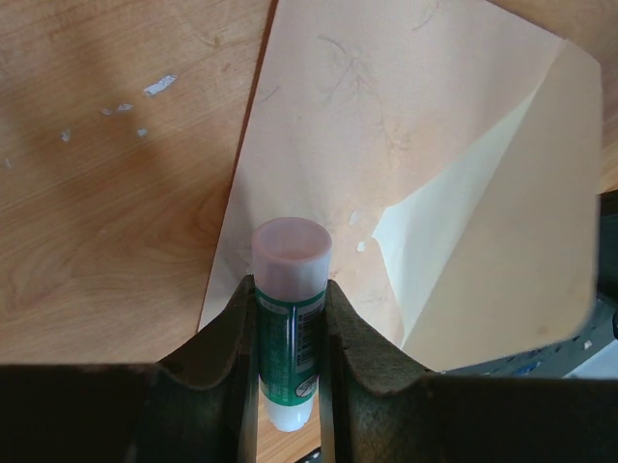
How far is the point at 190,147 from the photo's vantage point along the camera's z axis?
117 mm

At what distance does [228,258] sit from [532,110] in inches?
5.42

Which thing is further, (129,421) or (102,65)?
(102,65)

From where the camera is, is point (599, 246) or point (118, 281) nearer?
point (118, 281)

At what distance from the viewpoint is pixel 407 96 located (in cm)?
14.1

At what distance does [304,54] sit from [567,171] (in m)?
0.16

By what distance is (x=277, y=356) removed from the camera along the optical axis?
0.12 m

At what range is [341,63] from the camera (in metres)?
0.12

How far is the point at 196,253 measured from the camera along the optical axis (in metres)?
0.14

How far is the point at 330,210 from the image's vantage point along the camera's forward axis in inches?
5.92

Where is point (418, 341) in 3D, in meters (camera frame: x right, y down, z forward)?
(0.058, 0.059, 0.224)

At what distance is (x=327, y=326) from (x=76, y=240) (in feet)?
0.24

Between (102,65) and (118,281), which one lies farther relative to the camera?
(118,281)

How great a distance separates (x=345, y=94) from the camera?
0.13m

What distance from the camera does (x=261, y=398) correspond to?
187 mm

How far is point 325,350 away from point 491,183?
0.376ft

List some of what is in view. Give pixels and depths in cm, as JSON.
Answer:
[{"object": "table", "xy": [25, 193], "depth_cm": 10.3}, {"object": "envelope", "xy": [344, 126], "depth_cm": 13.6}, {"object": "glue stick", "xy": [291, 258], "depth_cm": 9.9}]

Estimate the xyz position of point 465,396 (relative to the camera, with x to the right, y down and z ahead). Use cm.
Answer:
(1.3, 1.4, 3.5)
